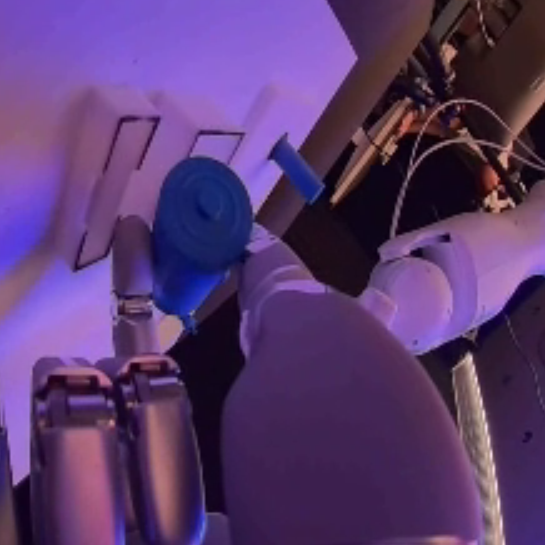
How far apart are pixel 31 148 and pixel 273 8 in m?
0.111

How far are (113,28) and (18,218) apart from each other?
5.4cm

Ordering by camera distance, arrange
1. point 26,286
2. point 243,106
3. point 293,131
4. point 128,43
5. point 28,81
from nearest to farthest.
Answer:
point 28,81 < point 128,43 < point 26,286 < point 243,106 < point 293,131

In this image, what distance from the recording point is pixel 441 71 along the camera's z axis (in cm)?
68.4

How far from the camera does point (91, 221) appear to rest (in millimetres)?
102

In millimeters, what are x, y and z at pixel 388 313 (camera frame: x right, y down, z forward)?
(114, 30, 323)

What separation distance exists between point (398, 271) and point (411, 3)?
0.257m

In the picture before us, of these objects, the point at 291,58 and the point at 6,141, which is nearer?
the point at 6,141

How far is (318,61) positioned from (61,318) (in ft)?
0.676

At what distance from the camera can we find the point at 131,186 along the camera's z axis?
0.109 m

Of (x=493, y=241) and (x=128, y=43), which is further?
(x=493, y=241)

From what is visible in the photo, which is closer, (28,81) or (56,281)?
(28,81)

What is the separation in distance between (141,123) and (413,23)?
1.604ft

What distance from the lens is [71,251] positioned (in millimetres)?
105

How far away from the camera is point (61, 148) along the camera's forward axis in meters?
0.085

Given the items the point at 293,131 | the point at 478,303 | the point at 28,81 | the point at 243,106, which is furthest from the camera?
the point at 478,303

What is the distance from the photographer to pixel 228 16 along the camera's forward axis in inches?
4.48

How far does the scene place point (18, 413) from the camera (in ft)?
0.496

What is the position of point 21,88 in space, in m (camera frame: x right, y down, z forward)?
(-0.057, -0.038, 0.062)

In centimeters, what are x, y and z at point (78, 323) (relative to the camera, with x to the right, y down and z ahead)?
(-10.6, 2.1, 16.3)

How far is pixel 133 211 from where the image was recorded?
0.121 metres

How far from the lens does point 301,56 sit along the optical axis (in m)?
0.190

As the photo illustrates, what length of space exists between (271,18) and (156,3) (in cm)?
7.1
